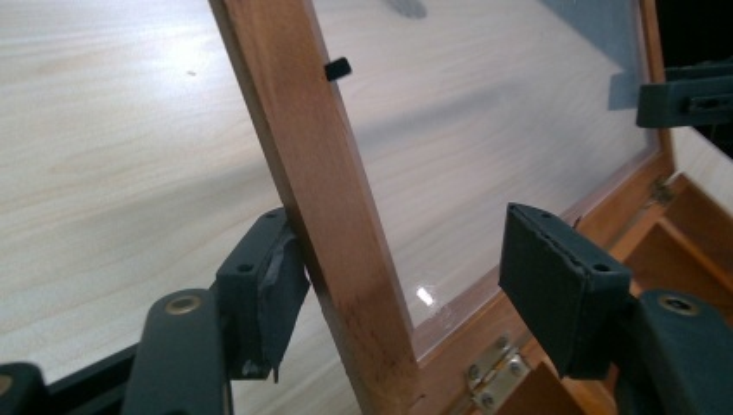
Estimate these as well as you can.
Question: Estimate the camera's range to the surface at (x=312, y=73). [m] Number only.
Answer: 0.077

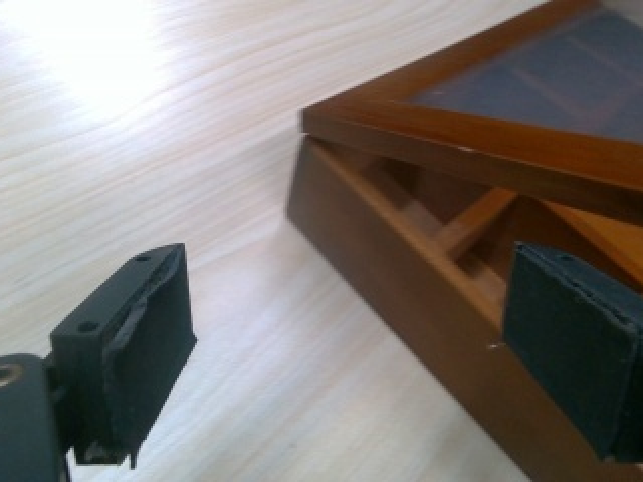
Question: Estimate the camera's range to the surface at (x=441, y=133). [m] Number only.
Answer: 0.150

